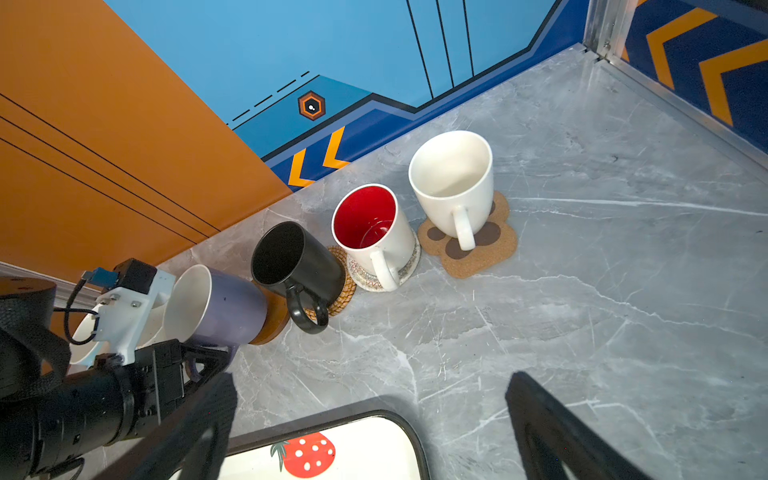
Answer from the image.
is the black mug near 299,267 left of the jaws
Yes.

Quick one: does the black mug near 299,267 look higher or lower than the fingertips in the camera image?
Higher.

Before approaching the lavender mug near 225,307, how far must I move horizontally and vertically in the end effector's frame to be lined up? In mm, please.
Left: 174mm, down: 131mm.

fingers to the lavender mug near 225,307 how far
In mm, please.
288mm.

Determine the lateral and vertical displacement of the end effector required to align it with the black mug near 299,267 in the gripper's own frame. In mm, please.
Left: 81mm, down: 81mm.

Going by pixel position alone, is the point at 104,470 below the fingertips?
Yes.

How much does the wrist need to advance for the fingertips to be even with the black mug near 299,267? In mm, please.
193mm.

